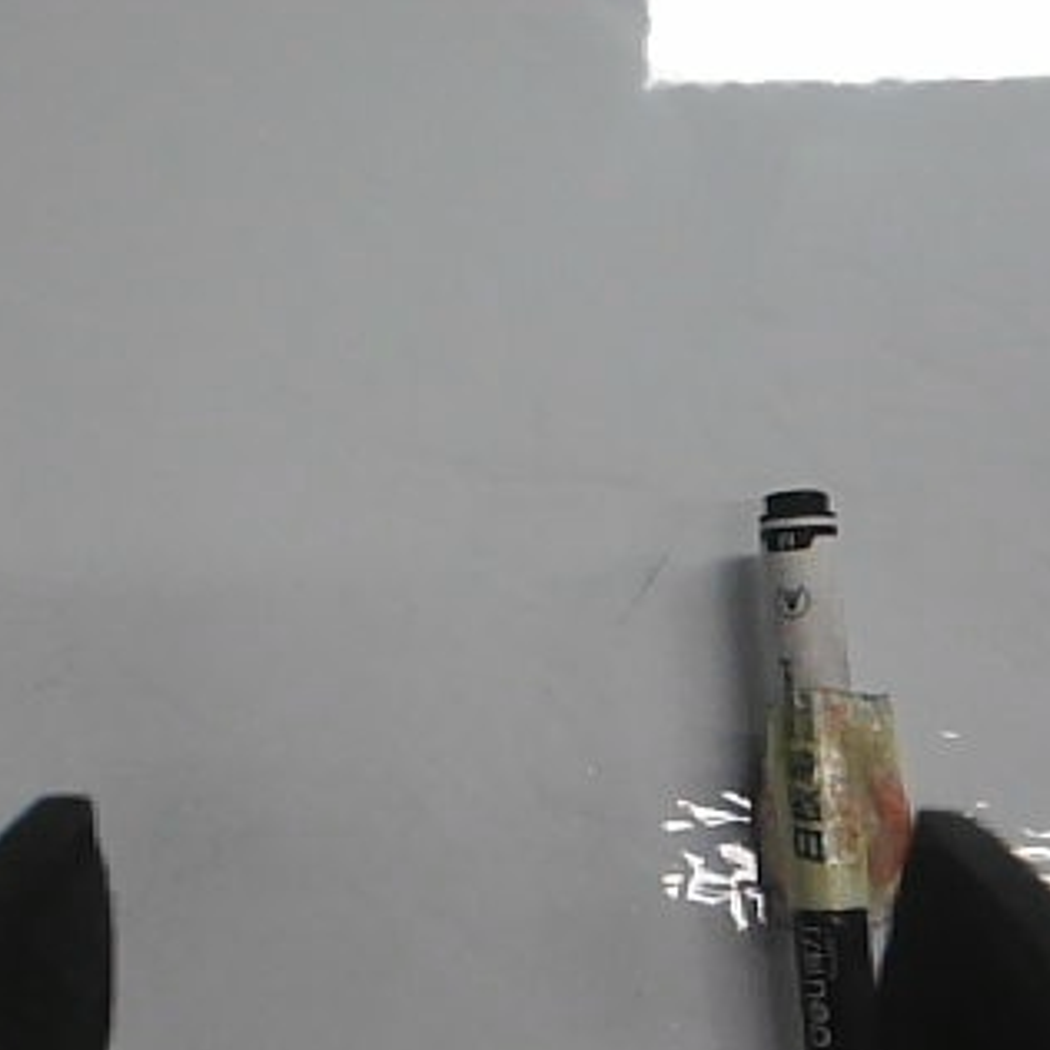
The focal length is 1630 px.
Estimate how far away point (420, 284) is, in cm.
35.9
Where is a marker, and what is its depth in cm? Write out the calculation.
Pixel: (812, 815)
Opposite edges: (765, 859), (868, 860)
Span in the image = √((868 − 765)² + (860 − 859)²) = 103 px
True span ≈ 2.0 cm
Depth = focal length × true span ÷ span in the image = 1630 × 2.0 ÷ 103 = 31.7 cm
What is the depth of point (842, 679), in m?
0.317
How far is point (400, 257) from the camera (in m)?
0.360
